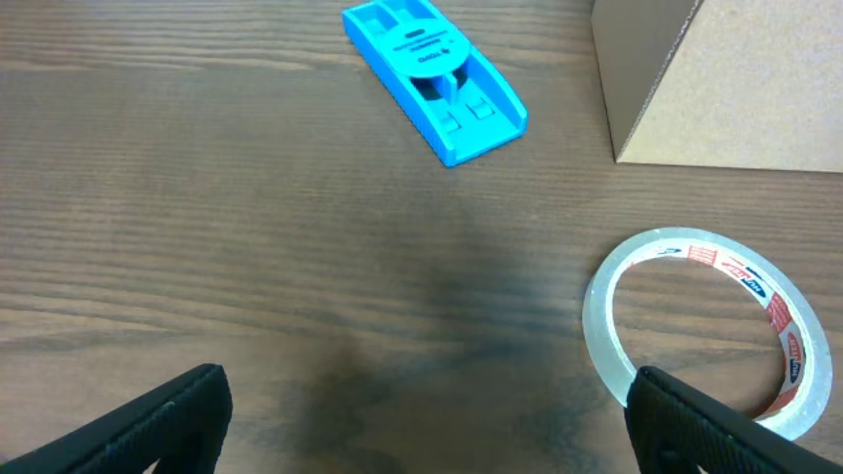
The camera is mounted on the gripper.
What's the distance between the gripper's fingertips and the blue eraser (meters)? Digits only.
0.188

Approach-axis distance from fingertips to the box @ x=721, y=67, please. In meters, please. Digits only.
0.118

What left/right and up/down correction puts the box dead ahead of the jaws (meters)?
right: 0.123, then up: 0.058

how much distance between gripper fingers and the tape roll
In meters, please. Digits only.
0.152

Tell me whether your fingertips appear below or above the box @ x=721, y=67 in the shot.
below

